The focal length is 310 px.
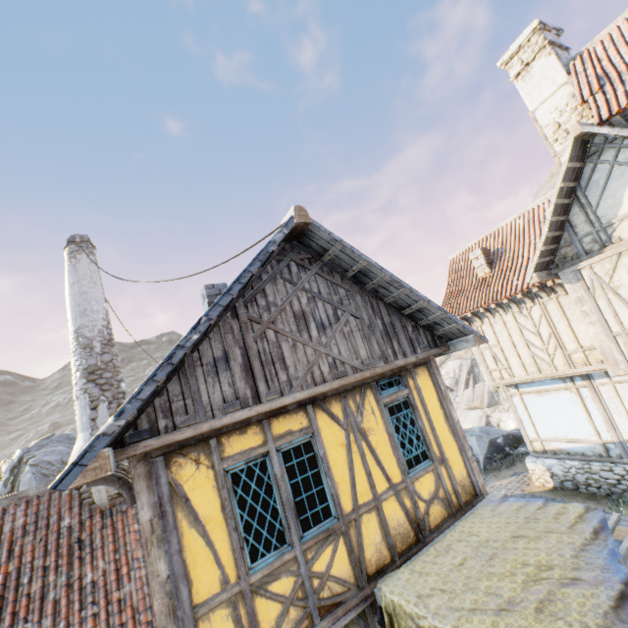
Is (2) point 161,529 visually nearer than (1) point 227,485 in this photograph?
Yes

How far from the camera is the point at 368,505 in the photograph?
5070 millimetres

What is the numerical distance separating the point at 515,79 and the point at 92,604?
17.9 m

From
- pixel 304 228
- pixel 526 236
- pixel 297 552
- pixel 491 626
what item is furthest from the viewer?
pixel 526 236

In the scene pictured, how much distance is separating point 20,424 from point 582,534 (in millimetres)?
91758

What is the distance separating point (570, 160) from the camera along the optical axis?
7.78m

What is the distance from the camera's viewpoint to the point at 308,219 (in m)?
5.34

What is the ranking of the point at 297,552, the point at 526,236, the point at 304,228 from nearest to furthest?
the point at 297,552
the point at 304,228
the point at 526,236

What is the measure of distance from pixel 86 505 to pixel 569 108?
1691 centimetres

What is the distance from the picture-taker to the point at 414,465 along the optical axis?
5762 mm

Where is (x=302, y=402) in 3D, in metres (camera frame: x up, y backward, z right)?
(-1.45, -5.12, -0.18)

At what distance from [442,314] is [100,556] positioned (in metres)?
8.28

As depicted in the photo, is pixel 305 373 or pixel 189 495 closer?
pixel 189 495

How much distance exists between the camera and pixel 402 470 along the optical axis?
5.57 metres

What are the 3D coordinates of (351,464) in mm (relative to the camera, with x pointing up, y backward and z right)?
(-2483, -5176, 623)

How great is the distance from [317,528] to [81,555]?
17.1ft

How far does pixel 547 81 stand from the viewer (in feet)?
33.0

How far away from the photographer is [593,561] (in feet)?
12.3

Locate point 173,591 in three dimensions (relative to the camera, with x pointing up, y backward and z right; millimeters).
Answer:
(-3238, -3668, -1645)

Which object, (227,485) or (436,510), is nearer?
(227,485)

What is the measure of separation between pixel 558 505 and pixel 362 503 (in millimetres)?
3128

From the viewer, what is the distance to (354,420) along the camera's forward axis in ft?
18.0

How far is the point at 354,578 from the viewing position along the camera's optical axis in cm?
462
